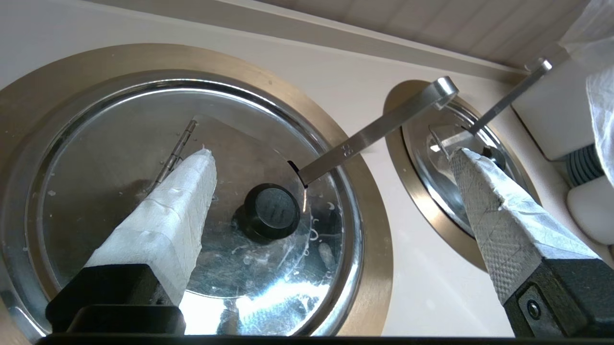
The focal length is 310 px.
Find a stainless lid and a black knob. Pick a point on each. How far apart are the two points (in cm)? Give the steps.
Stainless lid: at (282, 286), depth: about 22.1 cm
Black knob: at (267, 214), depth: about 22.1 cm
Gap across the image: about 5.2 cm
Depth gap = 22.1 - 22.1 = 0.0 cm
Total distance = sqrt(gap across the image^2 + depth gap^2) = sqrt(5.2^2 + 0.0^2) = 5.2 cm
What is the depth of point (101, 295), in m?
0.07
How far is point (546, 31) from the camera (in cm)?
56.1
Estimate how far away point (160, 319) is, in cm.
6.7
